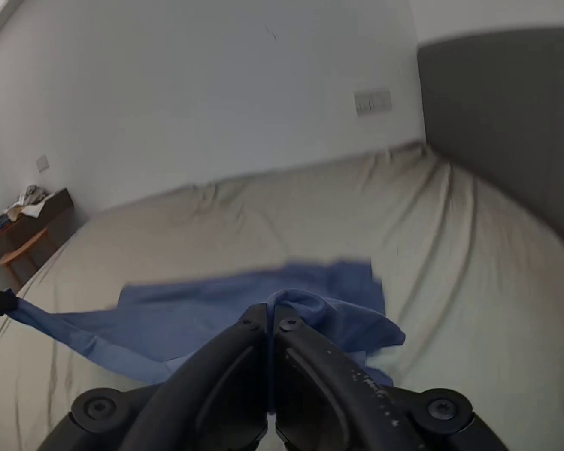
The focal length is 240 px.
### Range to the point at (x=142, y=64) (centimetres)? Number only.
90.8

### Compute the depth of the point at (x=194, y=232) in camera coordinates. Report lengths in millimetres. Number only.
804

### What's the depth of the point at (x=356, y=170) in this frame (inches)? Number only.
36.7

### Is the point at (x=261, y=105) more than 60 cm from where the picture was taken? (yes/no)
Yes.

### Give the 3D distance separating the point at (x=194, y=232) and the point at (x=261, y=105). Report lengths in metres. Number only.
0.651

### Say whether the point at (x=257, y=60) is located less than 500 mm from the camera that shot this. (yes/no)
No.

